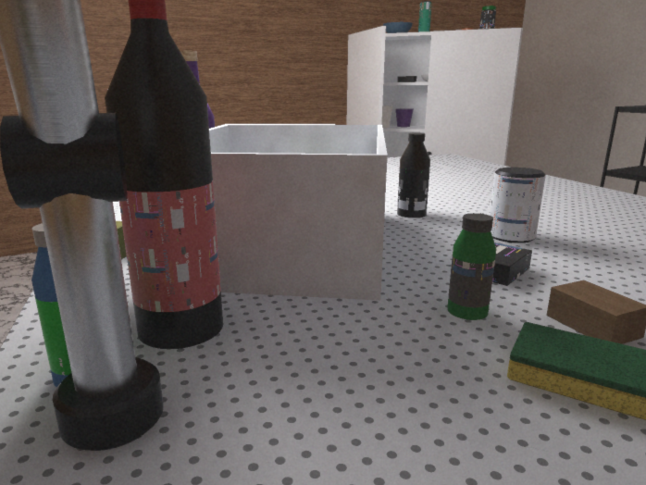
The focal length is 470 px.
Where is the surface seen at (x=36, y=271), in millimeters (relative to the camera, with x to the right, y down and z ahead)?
(-225, 23, 362)

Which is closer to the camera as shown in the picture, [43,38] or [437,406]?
[43,38]

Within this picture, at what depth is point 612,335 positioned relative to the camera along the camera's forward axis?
1.506 ft

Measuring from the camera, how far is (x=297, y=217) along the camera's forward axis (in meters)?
0.54

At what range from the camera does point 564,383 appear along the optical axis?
38.7 centimetres

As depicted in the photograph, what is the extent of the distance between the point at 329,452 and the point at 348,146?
0.66 meters

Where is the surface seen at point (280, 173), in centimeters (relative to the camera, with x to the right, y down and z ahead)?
(-4.7, -7.7, 52.4)

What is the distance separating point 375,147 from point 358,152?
32 millimetres

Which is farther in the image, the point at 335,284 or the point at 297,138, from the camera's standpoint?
the point at 297,138

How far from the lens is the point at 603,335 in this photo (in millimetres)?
467

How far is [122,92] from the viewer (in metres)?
0.38

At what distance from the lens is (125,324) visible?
1.075ft

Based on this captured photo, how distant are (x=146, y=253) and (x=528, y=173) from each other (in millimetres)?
580

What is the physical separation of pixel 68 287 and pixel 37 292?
0.09 meters

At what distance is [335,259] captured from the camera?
55.0cm

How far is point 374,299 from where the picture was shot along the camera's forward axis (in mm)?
561
